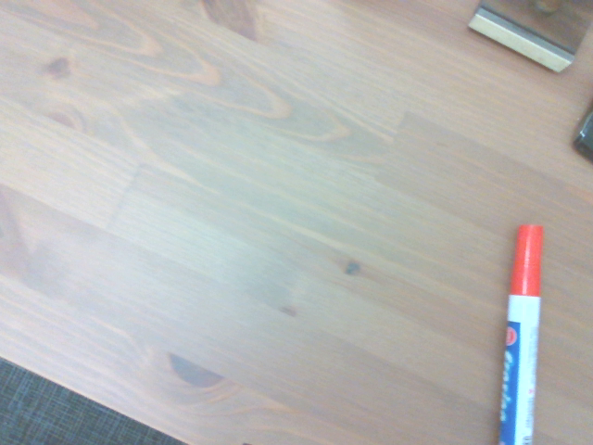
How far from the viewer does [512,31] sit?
12.61 inches

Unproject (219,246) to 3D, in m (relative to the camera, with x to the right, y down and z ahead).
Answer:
(-0.044, 0.013, 0.319)

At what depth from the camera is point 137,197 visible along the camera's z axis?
0.320 meters

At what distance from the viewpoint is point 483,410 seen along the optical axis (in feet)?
1.033

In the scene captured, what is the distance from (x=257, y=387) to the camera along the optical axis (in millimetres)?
312

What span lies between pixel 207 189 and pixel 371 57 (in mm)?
124

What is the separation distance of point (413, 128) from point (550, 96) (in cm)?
8.3

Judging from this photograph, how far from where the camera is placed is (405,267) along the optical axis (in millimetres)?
321

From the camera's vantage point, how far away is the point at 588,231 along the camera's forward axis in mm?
326

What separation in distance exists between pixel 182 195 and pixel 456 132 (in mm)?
163

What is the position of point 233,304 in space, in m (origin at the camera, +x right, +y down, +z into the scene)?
(-0.036, 0.045, 0.316)

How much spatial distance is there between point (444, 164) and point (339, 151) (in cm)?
6.1

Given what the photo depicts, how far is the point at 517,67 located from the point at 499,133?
0.042 metres

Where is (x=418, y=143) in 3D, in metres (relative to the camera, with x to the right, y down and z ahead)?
(0.071, -0.047, 0.328)

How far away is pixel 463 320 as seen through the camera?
0.319 metres

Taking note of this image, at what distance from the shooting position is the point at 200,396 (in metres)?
0.310

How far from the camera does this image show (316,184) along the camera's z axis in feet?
1.063

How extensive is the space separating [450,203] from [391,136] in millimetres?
52
